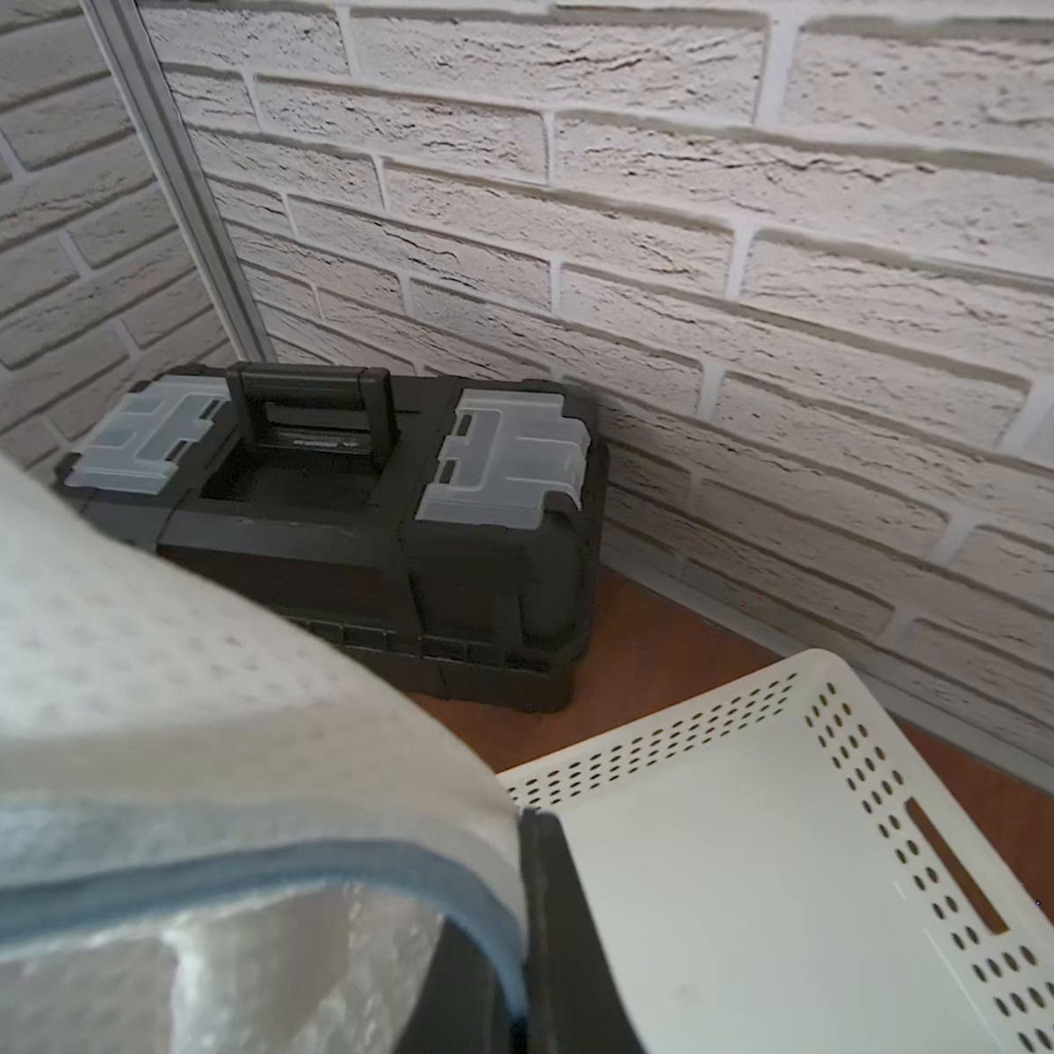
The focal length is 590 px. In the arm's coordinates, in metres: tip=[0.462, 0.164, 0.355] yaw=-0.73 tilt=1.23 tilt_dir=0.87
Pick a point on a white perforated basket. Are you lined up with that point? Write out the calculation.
White perforated basket: pixel (768, 832)
Spot straight below the gripper: (558, 1049)
Gap right in the picture ≈ 0.147 m
Gap up in the picture ≈ 0.107 m
Picture right, in the arm's axes = (cos(yaw), sin(yaw)) = (cos(-0.73), sin(-0.73)) = (0.745, -0.667)
Picture up, in the arm's axes = (-sin(yaw), cos(yaw)) = (0.667, 0.745)
Move = gap right · picture right + gap up · picture up = 0.147 · (0.745, -0.667) + 0.107 · (0.667, 0.745) = (0.181, -0.018) m
Target = tip + move = (0.462, 0.164) + (0.181, -0.018) = (0.643, 0.146) m
Distance to move = √(0.181² + (-0.018)²) = 0.182 m
Lined up (within 0.02 m)? 0.182 ≥ 0.02, so no
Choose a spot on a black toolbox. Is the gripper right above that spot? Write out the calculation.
Black toolbox: pixel (393, 507)
Spot straight below the gripper: (558, 1049)
Gap right in the picture ≈ -0.098 m
Gap up in the picture ≈ 0.245 m
Picture right, in the arm's axes = (cos(yaw), sin(yaw)) = (cos(-0.73), sin(-0.73)) = (0.745, -0.667)
Picture up, in the arm's axes = (-sin(yaw), cos(yaw)) = (0.667, 0.745)
Move = gap right · picture right + gap up · picture up = -0.098 · (0.745, -0.667) + 0.245 · (0.667, 0.745) = (0.090, 0.248) m
Target = tip + move = (0.462, 0.164) + (0.090, 0.248) = (0.552, 0.412) m
Distance to move = √(0.090² + 0.248²) = 0.264 m
Lined up (within 0.02 m)? 0.264 ≥ 0.02, so no
